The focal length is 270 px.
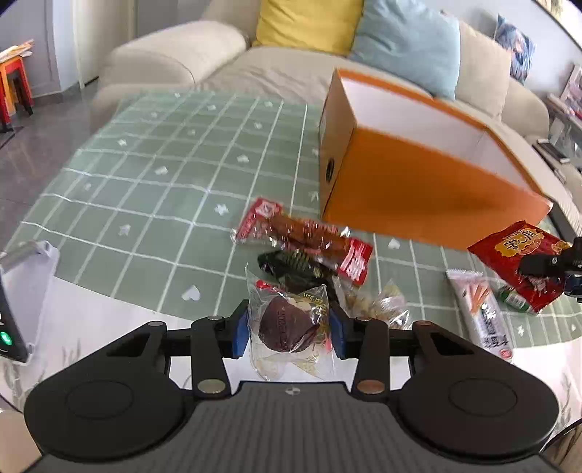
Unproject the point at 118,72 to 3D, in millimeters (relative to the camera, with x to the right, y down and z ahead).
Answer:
(-456, -448, 494)

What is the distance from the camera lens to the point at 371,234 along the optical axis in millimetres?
292

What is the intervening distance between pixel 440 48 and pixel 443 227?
3.089 ft

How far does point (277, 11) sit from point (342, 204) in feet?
3.185

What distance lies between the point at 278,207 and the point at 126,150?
0.241 metres

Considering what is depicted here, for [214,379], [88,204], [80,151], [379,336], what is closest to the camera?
[214,379]

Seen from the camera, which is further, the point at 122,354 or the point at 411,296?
the point at 411,296

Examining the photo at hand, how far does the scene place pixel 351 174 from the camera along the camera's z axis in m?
0.234

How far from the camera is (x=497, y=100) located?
0.847 meters

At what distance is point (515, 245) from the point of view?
0.668 feet

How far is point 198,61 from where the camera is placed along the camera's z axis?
0.562 metres

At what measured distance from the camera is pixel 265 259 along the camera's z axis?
22.1 centimetres

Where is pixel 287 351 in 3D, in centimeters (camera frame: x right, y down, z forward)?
(-0.3, 5.4, 12.9)

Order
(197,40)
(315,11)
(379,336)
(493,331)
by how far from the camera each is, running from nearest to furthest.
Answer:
1. (379,336)
2. (493,331)
3. (197,40)
4. (315,11)

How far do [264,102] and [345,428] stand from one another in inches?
20.74

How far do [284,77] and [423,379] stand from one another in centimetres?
67.2

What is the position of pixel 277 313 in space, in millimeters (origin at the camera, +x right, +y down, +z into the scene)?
(-7, 35, 132)

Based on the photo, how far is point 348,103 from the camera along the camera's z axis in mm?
234

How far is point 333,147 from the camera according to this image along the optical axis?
0.279 m

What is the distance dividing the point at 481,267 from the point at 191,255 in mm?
347

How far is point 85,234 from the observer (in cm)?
22.5

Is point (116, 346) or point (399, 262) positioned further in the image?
point (399, 262)

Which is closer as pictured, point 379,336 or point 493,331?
point 379,336
